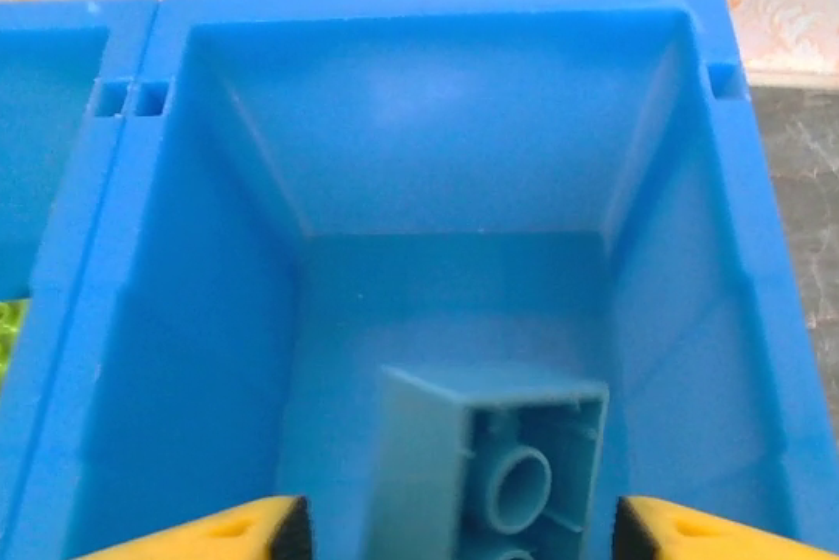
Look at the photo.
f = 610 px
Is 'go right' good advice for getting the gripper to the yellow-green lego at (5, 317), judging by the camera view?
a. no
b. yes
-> a. no
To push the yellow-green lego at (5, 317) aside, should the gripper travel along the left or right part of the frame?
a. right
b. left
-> b. left
